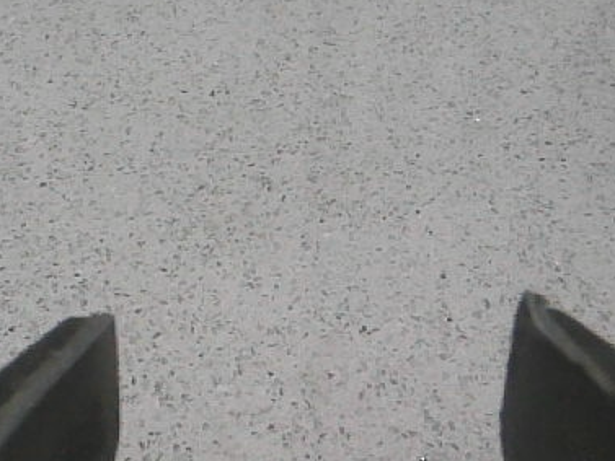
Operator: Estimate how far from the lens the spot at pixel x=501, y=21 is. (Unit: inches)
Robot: Approximately 16 inches.
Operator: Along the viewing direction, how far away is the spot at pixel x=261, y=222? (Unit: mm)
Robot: Approximately 335 millimetres.
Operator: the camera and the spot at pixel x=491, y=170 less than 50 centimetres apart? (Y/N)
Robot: Y.
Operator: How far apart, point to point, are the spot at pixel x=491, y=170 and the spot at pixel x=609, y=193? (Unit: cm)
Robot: Approximately 5 centimetres.
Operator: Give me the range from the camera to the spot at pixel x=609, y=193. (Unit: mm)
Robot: Approximately 346 millimetres.
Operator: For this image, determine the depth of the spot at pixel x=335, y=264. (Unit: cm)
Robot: Approximately 32 centimetres.
